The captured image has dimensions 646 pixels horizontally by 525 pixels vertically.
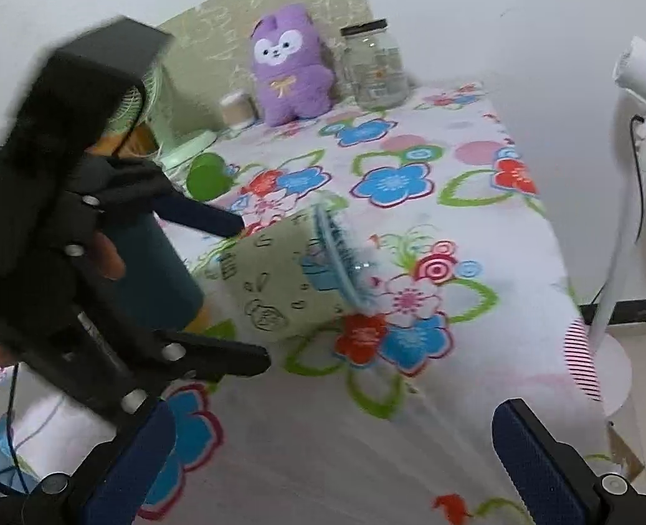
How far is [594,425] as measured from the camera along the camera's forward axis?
0.422 feet

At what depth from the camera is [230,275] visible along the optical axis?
205 mm

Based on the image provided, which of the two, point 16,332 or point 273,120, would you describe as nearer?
point 16,332

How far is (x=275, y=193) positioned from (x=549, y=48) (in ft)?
1.868

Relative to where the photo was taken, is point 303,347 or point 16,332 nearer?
point 16,332

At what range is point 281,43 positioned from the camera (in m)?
0.583

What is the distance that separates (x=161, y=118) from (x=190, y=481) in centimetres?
70.6

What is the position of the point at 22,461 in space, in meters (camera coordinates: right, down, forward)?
(-0.251, 0.156, 0.210)

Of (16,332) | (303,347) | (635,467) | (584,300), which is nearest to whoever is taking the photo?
(16,332)

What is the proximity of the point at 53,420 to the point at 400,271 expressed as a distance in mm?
298

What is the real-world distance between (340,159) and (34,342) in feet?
1.257

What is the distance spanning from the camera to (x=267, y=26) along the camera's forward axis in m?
0.598

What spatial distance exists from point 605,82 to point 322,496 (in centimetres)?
79.7

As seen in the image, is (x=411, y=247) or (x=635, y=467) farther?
(x=635, y=467)

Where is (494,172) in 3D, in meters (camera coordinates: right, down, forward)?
(0.154, -0.084, 0.318)

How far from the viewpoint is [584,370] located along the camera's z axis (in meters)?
0.152

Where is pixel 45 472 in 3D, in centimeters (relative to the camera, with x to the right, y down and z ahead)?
(-20.6, 14.8, 19.5)

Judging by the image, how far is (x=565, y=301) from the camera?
0.616ft

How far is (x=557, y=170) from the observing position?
0.669 meters

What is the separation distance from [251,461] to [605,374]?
0.988 meters

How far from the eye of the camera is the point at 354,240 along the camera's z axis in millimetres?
295

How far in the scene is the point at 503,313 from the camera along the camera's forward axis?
19.7 cm

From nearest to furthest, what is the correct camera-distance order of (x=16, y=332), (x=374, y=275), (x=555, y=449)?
(x=555, y=449), (x=16, y=332), (x=374, y=275)
